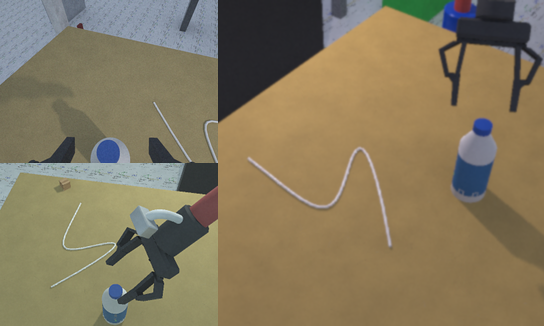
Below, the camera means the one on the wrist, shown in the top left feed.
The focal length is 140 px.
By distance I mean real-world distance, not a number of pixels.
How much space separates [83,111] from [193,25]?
231.0cm

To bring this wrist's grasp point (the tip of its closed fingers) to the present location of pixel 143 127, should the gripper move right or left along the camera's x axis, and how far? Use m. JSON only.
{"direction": "right", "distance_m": 0.084}

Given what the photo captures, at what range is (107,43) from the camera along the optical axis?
1.848 feet

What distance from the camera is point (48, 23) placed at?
232.1 centimetres

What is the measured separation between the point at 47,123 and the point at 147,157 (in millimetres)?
265

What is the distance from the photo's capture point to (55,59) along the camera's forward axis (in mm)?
521

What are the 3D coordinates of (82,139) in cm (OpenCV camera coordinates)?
(-6.5, 14.2, 33.4)

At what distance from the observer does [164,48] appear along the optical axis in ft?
1.716

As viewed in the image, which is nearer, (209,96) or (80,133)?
(80,133)

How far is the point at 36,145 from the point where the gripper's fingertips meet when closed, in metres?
0.271

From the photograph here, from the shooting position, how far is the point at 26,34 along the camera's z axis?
7.061 feet

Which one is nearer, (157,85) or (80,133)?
(80,133)

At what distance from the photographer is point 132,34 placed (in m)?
1.963

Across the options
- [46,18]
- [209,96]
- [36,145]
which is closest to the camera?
[36,145]

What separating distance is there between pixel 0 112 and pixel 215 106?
1.980 ft

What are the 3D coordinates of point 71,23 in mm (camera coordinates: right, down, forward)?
(-632, -980, 2273)

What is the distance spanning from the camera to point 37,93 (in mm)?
428

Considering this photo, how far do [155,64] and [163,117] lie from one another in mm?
195

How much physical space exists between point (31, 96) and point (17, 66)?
5.168 feet

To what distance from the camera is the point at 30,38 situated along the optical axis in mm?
2073

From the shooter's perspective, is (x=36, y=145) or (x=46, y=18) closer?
(x=36, y=145)

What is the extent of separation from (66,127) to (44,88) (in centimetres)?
16.3

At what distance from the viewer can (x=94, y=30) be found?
2097 mm

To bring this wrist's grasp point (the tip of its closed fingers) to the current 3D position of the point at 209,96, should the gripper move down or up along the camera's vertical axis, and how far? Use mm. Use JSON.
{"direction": "up", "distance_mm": 28}

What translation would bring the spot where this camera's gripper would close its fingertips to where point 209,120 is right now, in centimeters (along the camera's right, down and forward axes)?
(25.0, 2.9, 19.4)

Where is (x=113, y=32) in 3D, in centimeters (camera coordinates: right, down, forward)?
(6.4, -73.8, 203.1)

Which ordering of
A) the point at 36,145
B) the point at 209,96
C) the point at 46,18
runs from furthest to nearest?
1. the point at 46,18
2. the point at 209,96
3. the point at 36,145
